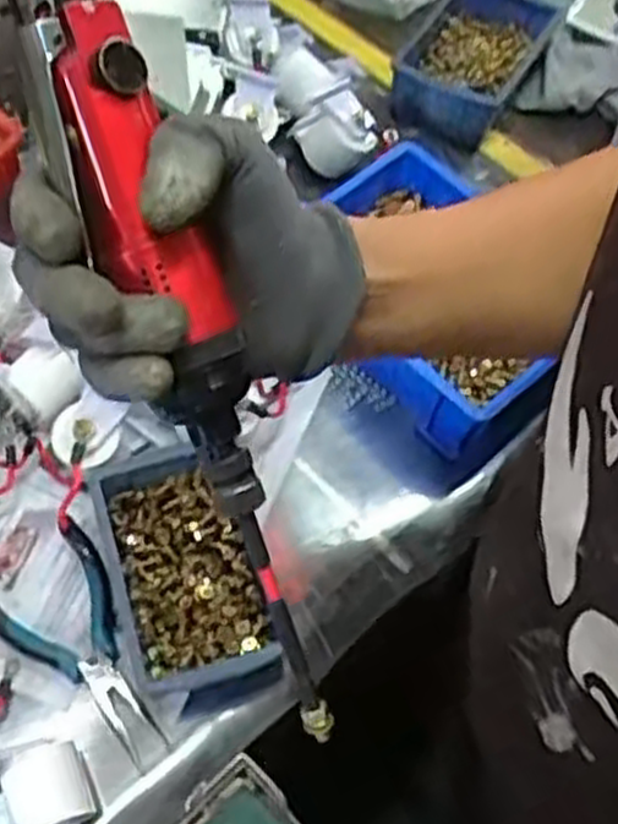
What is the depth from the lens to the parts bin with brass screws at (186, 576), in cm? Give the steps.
Edge pixels: (130, 458), (220, 701)
Real size parallel to the image plane ≈ 16.0 cm
Size in the image = sqrt((220 - 130)^2 + (701 - 458)^2) = 259 px
Focal length ≈ 940 px
Distance from the camera = focal length * real size / size in the image = 940 * 16.0 / 259 = 58.1 cm
